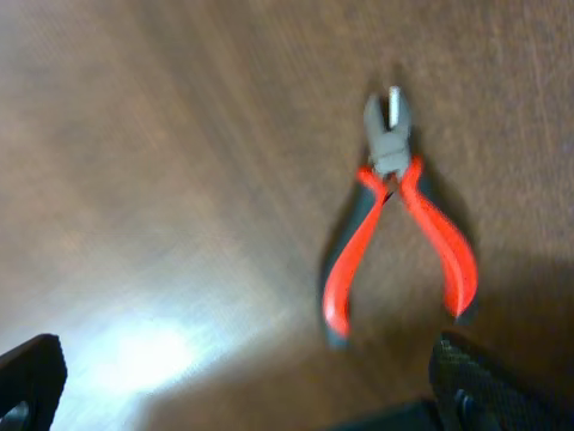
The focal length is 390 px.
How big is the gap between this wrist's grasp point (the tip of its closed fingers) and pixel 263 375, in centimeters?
11.3

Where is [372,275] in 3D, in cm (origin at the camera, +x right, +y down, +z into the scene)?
(3.9, 2.8, 18.2)

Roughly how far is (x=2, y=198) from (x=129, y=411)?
0.409ft

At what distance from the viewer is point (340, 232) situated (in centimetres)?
17.1

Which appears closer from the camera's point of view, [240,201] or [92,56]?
[92,56]

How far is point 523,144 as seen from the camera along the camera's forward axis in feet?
0.548

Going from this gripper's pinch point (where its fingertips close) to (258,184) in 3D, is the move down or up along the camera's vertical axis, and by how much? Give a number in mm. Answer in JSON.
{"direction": "up", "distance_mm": 46}

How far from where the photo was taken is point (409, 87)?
151mm

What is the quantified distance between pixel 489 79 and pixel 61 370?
0.172 meters

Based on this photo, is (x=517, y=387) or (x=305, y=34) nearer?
(x=517, y=387)

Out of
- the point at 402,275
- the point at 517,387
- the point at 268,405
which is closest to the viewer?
the point at 517,387

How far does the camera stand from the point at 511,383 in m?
0.072

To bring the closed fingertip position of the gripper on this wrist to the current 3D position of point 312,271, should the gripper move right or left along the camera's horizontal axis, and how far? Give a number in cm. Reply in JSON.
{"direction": "right", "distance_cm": 2.1}

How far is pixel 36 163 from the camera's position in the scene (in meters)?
0.141

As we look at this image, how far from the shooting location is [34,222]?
150 millimetres

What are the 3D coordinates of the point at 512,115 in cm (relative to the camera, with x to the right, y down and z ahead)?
(8.9, -4.0, 16.2)

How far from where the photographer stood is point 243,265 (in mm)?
171

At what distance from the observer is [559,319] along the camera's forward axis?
0.680 ft

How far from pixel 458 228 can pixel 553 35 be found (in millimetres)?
80

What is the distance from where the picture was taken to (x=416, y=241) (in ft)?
0.584

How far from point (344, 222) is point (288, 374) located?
87mm

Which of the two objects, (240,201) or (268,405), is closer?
(240,201)

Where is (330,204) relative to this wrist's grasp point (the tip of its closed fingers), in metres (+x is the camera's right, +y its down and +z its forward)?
(0.028, -0.039, 0.071)

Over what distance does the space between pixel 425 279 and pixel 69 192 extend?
16.0 cm

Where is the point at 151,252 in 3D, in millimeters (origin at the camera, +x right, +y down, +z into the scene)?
(-58, 16, 162)

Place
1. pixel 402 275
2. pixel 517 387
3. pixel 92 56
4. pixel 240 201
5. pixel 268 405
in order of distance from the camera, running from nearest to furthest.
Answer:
pixel 517 387
pixel 92 56
pixel 240 201
pixel 402 275
pixel 268 405

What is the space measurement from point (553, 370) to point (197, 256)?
0.200m
